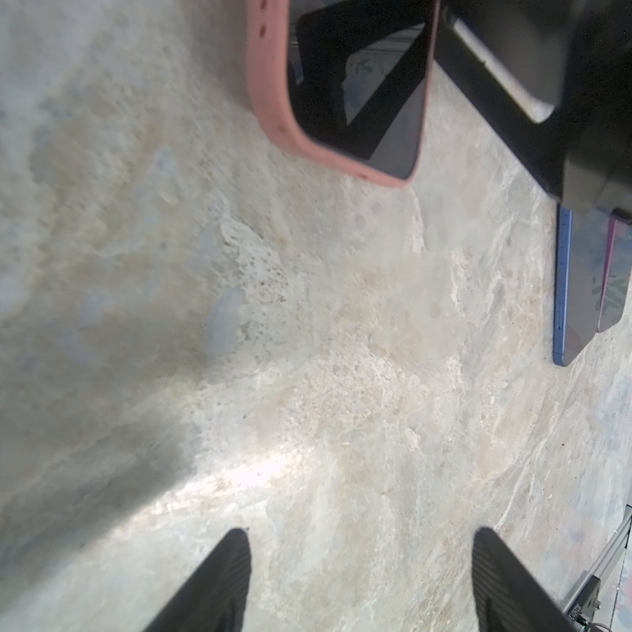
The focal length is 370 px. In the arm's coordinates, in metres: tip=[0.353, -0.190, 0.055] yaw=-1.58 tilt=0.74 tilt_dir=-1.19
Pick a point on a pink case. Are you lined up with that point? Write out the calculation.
Pink case: at (280, 119)
Spot straight below the gripper: (272, 472)
Offset right in the picture ≈ -0.004 m
Offset up in the picture ≈ 0.099 m
Picture right, in the arm's axes = (cos(yaw), sin(yaw)) = (cos(-1.58), sin(-1.58)) = (-0.009, -1.000)
Picture up, in the arm's axes = (-sin(yaw), cos(yaw)) = (1.000, -0.009)
Move = offset right × picture right + offset up × picture up = -0.004 × (-0.009, -1.000) + 0.099 × (1.000, -0.009) = (0.099, 0.003) m
Goal = tip + move = (0.353, -0.190) + (0.099, 0.003) = (0.452, -0.187) m
Length of the move = √(0.099² + 0.003²) = 0.099 m
Lined up (within 0.02 m)? 0.099 ≥ 0.02, so no
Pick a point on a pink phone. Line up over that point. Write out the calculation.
Pink phone: at (338, 58)
Spot straight below the gripper: (272, 472)
Offset right in the picture ≈ 0.019 m
Offset up in the picture ≈ 0.119 m
Picture right, in the arm's axes = (cos(yaw), sin(yaw)) = (cos(-1.58), sin(-1.58)) = (-0.009, -1.000)
Picture up, in the arm's axes = (-sin(yaw), cos(yaw)) = (1.000, -0.009)
Move = offset right × picture right + offset up × picture up = 0.019 × (-0.009, -1.000) + 0.119 × (1.000, -0.009) = (0.119, -0.020) m
Goal = tip + move = (0.353, -0.190) + (0.119, -0.020) = (0.472, -0.210) m
Length of the move = √(0.119² + (-0.020)²) = 0.121 m
Lined up to begin with (within 0.02 m)? 0.121 ≥ 0.02, so no
